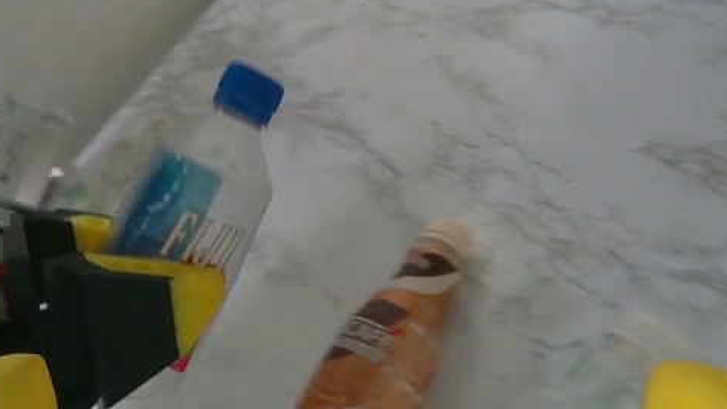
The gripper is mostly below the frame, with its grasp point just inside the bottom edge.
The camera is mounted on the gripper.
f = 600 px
How far in front of the end effector tip, along its axis, is the held bottle at (185, 197)?
Answer:
Approximately 0.167 m.
From the camera, how far is the orange-labelled bottle at (376, 374)?
Answer:
Approximately 0.312 m.
Which way is the orange-labelled bottle at (376, 374) from the fingertips, left or right, and how far?
Answer:
Right: 0.014 m.
Which way, and how far, should the hand shift sideways to be centered on the held bottle at (185, 197)?
Answer:
Left: 0.074 m.
